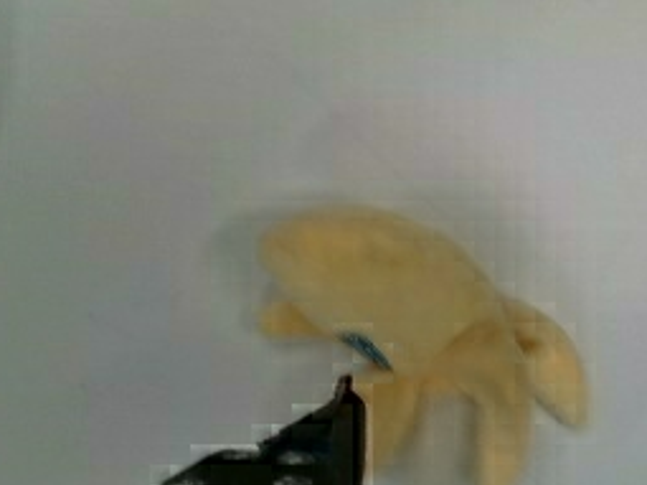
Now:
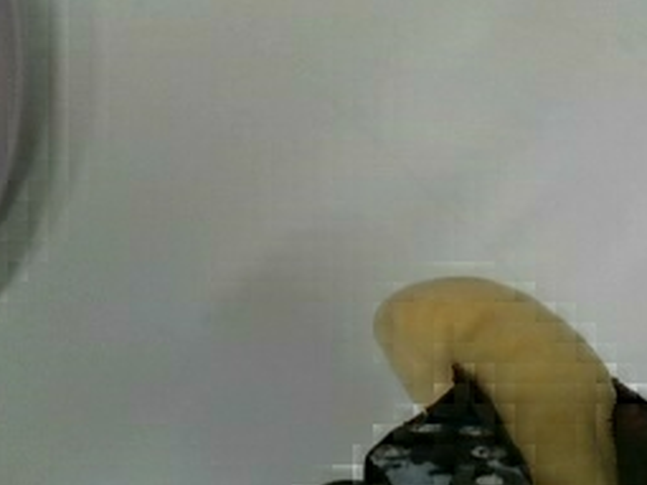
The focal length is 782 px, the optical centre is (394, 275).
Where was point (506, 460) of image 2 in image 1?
on the gripper
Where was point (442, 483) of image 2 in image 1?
on the gripper
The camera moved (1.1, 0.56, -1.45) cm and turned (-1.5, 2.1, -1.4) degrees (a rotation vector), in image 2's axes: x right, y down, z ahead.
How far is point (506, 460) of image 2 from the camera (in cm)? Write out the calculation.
Match in image 1: it moves with the camera, so can't triangulate
Depth ~ 12.2 cm
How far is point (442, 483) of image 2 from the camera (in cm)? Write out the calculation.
Match in image 1: it moves with the camera, so can't triangulate
Depth ~ 11.8 cm
